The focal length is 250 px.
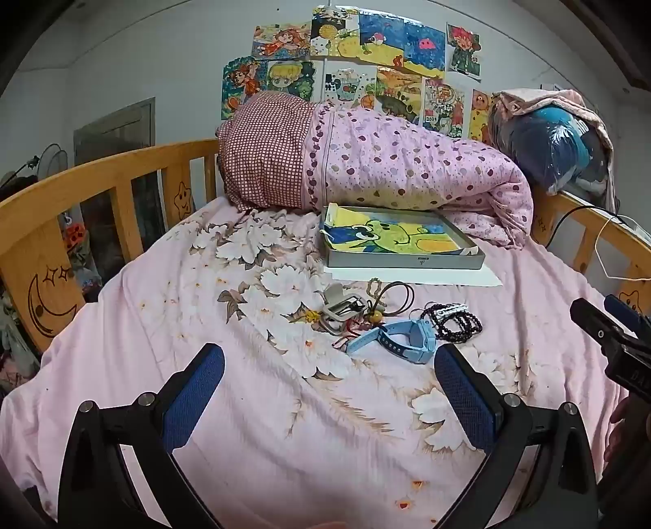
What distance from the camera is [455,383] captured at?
0.272ft

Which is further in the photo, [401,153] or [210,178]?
[210,178]

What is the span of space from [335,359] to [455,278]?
0.314 m

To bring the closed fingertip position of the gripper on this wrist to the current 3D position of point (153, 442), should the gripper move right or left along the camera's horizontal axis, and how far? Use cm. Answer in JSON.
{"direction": "left", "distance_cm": 4.7}

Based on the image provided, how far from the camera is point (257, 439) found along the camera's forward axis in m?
0.178

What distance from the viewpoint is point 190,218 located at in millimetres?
520

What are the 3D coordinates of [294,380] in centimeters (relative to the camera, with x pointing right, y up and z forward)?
(-3.2, -10.5, 22.9)

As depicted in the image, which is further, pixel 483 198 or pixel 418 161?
pixel 483 198

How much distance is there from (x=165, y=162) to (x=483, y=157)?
31.62 inches

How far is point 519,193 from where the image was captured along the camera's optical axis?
0.525 meters

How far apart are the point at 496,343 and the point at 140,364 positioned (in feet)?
1.534

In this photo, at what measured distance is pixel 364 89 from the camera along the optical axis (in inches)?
40.75

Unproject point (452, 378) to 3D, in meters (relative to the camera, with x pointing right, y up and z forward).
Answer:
(0.052, -0.043, 0.087)

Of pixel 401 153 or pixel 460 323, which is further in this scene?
pixel 401 153

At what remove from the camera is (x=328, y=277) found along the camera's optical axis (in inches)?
16.95

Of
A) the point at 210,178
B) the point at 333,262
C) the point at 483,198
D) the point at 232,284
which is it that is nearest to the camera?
the point at 232,284

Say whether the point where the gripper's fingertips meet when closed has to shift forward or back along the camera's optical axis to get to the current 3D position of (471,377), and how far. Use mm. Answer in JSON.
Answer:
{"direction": "back", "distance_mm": 55}

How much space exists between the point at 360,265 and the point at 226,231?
31.0 centimetres

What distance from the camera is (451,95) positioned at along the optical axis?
3.347 feet

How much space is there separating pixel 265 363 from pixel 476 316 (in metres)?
0.324

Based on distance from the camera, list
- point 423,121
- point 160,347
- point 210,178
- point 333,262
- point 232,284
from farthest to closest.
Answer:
point 423,121 → point 210,178 → point 333,262 → point 232,284 → point 160,347

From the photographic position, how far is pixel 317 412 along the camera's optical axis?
20.6cm

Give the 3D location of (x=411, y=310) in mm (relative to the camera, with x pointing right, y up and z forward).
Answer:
(129, -55, 362)

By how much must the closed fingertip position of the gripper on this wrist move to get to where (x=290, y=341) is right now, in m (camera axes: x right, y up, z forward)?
(-0.043, -0.045, 0.160)

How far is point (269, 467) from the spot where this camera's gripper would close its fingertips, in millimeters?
137

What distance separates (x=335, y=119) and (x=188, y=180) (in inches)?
17.63

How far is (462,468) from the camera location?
15.1 cm
